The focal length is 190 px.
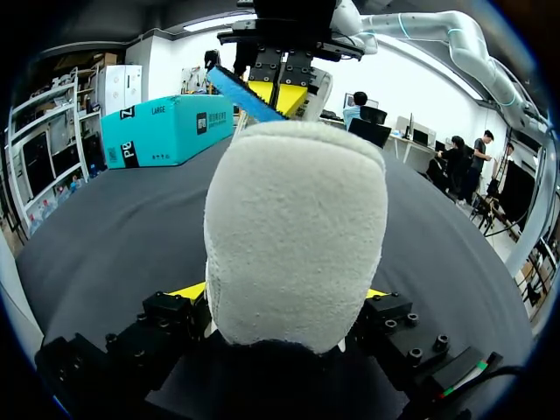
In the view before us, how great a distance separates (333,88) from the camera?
7.977 ft

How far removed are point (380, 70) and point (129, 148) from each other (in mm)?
3640

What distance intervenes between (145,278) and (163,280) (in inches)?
0.76

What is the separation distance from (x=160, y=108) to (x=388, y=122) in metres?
3.569

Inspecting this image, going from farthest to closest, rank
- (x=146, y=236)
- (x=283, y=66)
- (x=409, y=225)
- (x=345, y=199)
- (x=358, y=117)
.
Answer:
1. (x=358, y=117)
2. (x=409, y=225)
3. (x=146, y=236)
4. (x=283, y=66)
5. (x=345, y=199)

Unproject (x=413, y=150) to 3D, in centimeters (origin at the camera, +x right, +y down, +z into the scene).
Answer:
(266.2, -125.1, 278.0)

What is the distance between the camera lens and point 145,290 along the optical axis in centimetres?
11.5

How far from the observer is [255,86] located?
117 mm

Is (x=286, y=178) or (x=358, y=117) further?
(x=358, y=117)

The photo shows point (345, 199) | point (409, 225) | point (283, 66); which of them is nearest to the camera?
point (345, 199)

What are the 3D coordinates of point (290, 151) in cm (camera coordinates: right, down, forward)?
(0.3, -1.7, 4.8)

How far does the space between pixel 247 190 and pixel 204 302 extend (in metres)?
0.063

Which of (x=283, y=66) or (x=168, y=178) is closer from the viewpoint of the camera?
(x=283, y=66)

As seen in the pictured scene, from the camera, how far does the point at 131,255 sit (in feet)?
0.465

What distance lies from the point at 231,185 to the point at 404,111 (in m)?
3.874

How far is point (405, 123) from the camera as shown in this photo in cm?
248.5

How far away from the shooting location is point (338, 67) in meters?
2.212

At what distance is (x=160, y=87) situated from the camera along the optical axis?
7.257 feet

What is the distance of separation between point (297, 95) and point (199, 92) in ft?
11.424

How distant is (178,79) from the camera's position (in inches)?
94.76

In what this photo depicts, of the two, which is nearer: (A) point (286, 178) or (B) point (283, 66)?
(A) point (286, 178)

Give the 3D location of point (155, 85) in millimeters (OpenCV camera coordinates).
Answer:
(-2172, -2273, 2101)

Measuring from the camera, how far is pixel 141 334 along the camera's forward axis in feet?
0.141
